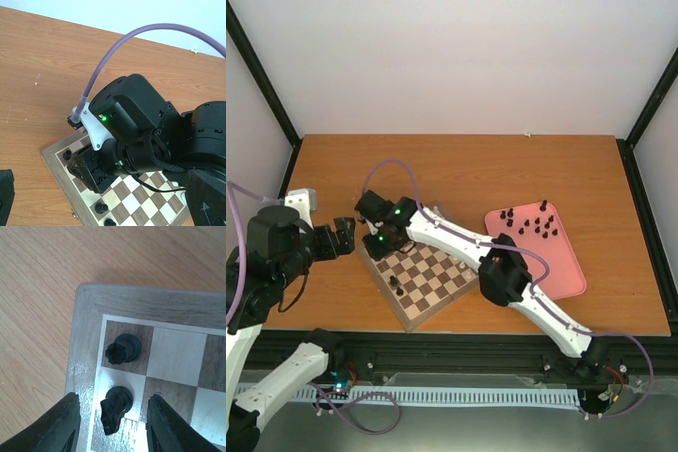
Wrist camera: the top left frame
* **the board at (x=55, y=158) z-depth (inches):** 14.7
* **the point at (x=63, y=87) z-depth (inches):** 19.5
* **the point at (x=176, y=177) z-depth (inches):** 7.2
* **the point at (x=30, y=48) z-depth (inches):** 20.5
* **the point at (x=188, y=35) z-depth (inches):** 28.2
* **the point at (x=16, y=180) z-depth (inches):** 13.8
